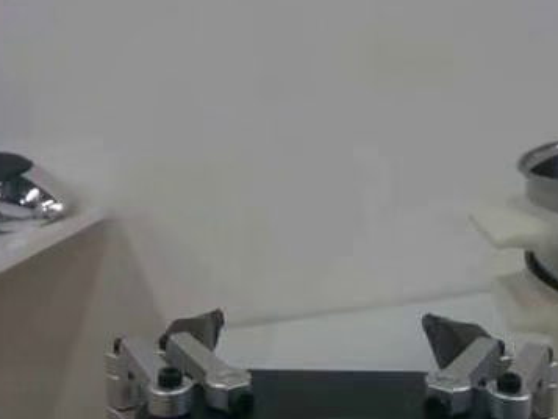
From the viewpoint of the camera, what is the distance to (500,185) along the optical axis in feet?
2.18

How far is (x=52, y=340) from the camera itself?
819mm

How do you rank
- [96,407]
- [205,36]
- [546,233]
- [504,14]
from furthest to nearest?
[96,407]
[205,36]
[504,14]
[546,233]

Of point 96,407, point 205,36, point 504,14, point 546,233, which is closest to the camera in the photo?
point 546,233

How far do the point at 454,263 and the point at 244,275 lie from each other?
294 millimetres

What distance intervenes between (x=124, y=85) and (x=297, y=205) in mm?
291

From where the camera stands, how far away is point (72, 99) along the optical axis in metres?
0.73

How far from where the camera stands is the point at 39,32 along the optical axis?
0.72m

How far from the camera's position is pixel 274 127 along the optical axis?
0.69 metres

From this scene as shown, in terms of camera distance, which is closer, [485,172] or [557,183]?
[557,183]

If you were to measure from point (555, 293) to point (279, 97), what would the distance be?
0.45 metres

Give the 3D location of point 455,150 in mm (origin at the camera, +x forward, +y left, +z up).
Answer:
(663, -233, 77)

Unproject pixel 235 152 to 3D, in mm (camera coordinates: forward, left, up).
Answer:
(711, 59, 79)

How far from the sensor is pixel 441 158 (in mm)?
668

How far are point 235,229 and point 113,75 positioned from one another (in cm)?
27.0

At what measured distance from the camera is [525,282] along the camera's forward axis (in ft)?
1.21

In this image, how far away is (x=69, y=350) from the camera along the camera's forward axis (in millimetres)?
820

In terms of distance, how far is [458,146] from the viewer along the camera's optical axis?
0.66m

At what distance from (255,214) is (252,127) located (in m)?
0.12

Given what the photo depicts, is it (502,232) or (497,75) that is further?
(497,75)

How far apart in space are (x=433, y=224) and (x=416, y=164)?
0.09 m

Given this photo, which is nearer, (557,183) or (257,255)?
(557,183)

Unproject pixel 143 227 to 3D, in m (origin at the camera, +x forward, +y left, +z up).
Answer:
(0.755, 0.195, -0.025)
